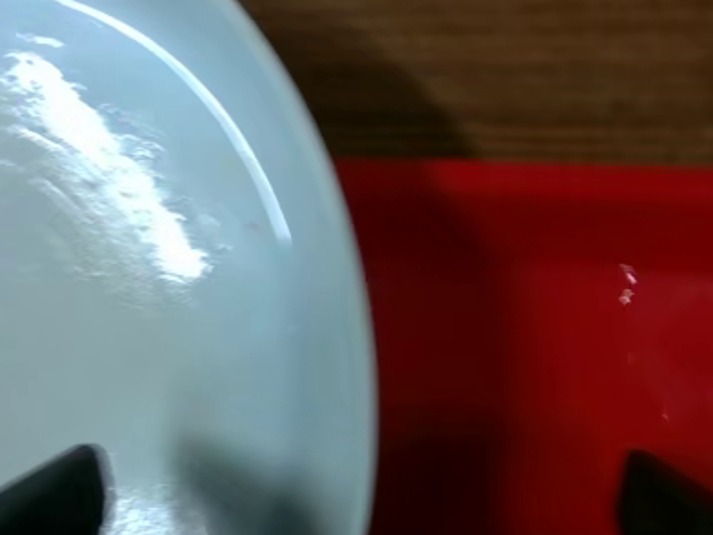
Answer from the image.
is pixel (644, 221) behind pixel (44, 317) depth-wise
No.

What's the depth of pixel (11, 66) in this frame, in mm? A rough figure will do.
118 millimetres.

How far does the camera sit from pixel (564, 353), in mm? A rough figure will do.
111 millimetres.

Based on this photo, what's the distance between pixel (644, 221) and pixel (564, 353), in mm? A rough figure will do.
28 millimetres.

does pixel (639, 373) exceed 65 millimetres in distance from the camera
Yes.

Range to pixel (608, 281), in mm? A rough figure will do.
110 millimetres.

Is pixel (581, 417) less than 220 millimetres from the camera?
Yes.

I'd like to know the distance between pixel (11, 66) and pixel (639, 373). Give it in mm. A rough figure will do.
136 millimetres.

